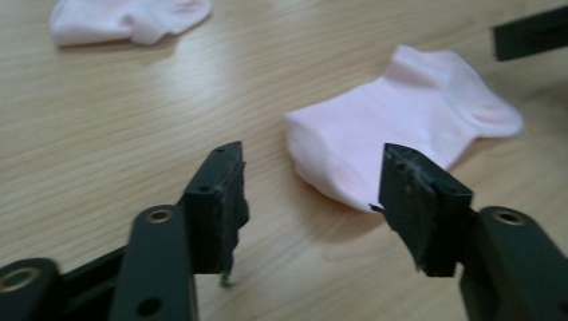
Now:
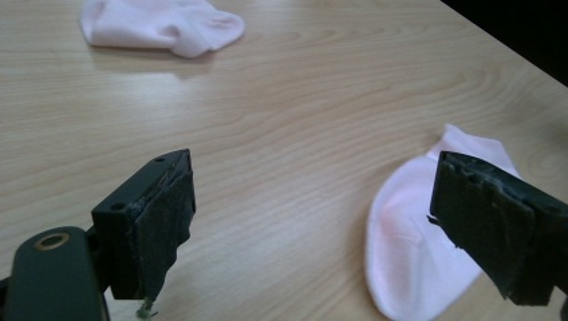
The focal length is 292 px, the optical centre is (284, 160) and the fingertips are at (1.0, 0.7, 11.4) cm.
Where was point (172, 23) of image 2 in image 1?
[127, 12]
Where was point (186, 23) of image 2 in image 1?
[143, 10]
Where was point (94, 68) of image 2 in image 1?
[58, 67]
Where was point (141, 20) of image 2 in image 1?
[100, 15]
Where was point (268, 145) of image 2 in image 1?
[221, 117]
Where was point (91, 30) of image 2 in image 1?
[53, 32]
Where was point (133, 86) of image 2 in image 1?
[92, 78]
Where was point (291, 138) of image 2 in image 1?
[247, 108]
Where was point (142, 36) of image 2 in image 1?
[100, 30]
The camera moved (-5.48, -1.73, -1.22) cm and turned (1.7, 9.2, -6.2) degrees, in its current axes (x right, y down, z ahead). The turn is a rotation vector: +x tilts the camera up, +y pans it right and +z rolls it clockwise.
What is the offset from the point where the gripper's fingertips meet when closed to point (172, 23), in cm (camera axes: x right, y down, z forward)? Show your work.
Same point in image 1: (127, 12)
Lens distortion: small
With the camera's turn undone = (127, 12) rotated by (-1.7, -9.2, 6.2) degrees = (83, -12)
Parallax in x = 83 - 172 = -89 px
Pixels from centre = 83 - 284 = -201 px
Depth = (focal length * move right - pixels from centre * move ahead) / parallax = (292 * (-5.48) - (-201) * (-1.22)) / (-89) = (-1600.16 - 245.22) / (-89) = -1845.38 / (-89) = 20.7 cm
Right of the camera: about -8.0 cm
Down from the camera: about -9.9 cm
Offset = (right, down, depth) - fingertips = (-8.0, -9.9, 20.7) - (1.0, 0.7, 11.4) = (-9.0, -10.6, 9.3) cm
Between the fingers? no
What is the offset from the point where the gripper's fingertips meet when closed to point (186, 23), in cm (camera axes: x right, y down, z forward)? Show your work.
Same point in image 1: (143, 10)
Lens distortion: small
With the camera's turn undone = (143, 10) rotated by (-1.7, -9.2, 6.2) degrees = (102, -10)
Parallax in x = 102 - 186 = -84 px
Pixels from centre = 102 - 284 = -182 px
Depth = (focal length * move right - pixels from centre * move ahead) / parallax = (292 * (-5.48) - (-182) * (-1.22)) / (-84) = (-1600.16 - 222.04) / (-84) = -1822.2 / (-84) = 21.7 cm
Right of the camera = (x - centre x) * depth / focal length = (186 - 284) * 21.7 / 292 = -7.3 cm
Down from the camera = (y - centre y) * depth / focal length = (23 - 160) * 21.7 / 292 = -10.2 cm
Offset = (right, down, depth) - fingertips = (-7.3, -10.2, 21.7) - (1.0, 0.7, 11.4) = (-8.3, -10.9, 10.3) cm
Between the fingers? no
